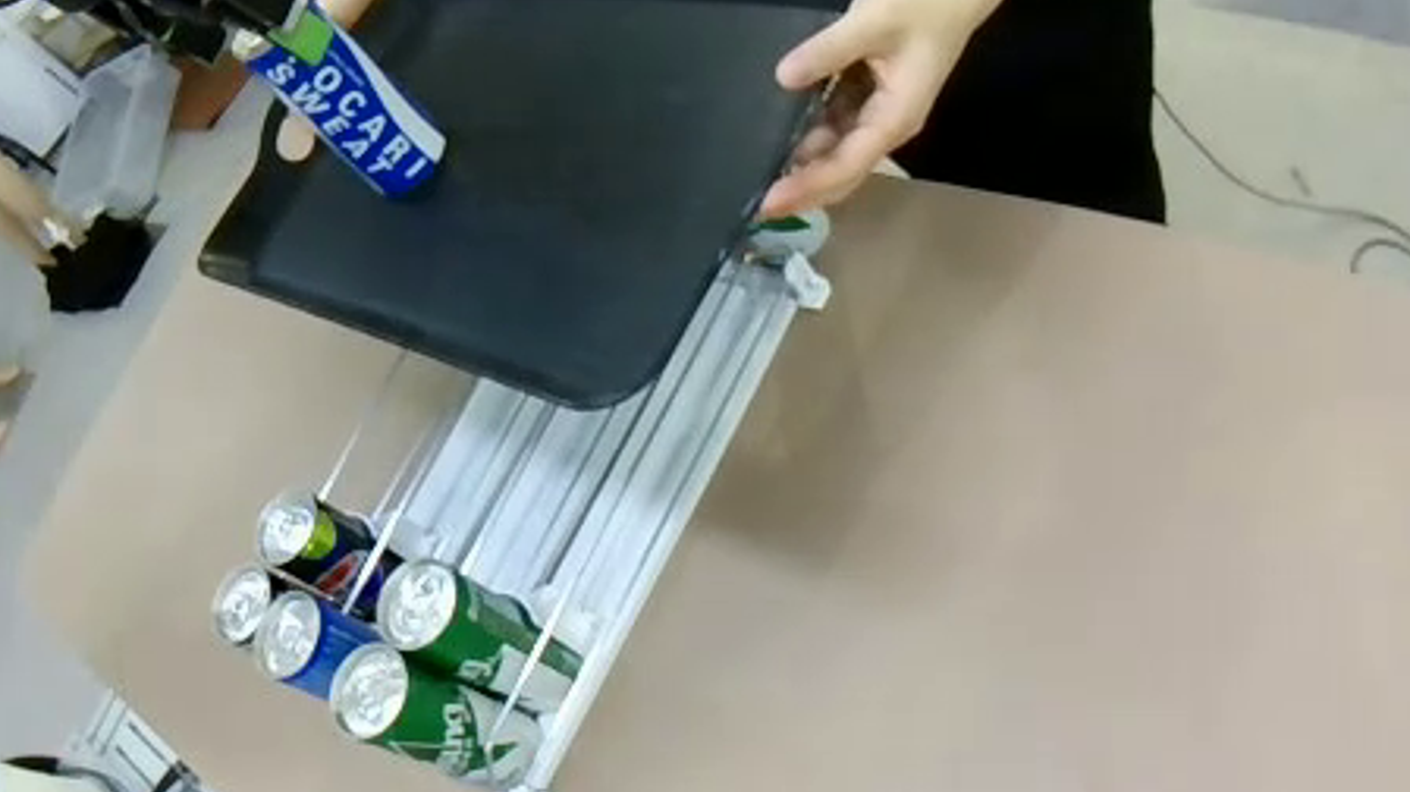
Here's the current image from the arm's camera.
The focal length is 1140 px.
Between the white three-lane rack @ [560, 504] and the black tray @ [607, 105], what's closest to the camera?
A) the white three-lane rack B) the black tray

B) the black tray

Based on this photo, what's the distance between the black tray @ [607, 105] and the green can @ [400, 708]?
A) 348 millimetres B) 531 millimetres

A) 348 millimetres

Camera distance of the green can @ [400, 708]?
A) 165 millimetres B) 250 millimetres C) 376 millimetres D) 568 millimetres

D) 568 millimetres

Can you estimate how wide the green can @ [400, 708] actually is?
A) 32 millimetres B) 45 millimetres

B) 45 millimetres

